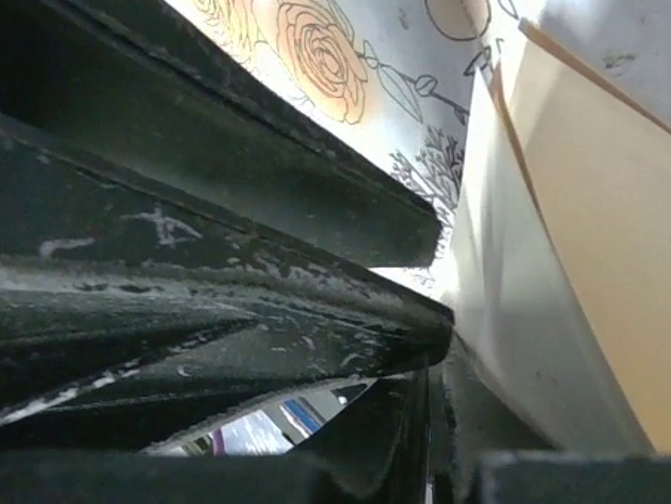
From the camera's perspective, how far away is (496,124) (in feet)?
0.30

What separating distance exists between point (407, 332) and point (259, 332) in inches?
0.85

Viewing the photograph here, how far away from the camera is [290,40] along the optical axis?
132mm

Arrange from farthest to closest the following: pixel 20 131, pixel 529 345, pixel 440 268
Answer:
1. pixel 440 268
2. pixel 529 345
3. pixel 20 131

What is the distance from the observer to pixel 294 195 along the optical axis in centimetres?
10.3

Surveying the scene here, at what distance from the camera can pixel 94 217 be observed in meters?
0.07

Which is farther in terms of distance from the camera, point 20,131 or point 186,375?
point 186,375

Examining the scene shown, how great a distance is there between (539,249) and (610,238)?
0.01m

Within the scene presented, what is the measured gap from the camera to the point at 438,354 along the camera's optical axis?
4.19 inches

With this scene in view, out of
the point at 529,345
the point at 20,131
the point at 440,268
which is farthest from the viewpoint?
the point at 440,268

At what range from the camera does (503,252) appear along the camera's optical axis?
0.307 feet

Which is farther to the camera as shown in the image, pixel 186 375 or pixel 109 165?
pixel 186 375

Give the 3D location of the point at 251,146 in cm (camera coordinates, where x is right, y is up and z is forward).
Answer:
(-1.1, 1.5, 9.4)

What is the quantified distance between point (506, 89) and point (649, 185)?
2.4 centimetres

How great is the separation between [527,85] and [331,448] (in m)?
0.05

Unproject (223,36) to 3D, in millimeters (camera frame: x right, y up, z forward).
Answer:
(-25, 50, 156)

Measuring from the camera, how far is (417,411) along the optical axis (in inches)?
3.70

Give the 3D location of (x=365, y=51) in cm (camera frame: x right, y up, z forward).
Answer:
(0.6, 3.5, 11.3)

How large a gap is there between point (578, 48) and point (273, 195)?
50mm

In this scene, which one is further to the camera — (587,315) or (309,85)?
(309,85)

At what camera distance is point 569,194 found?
0.264 ft

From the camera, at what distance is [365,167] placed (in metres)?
0.10

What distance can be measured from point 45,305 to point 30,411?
0.01 m
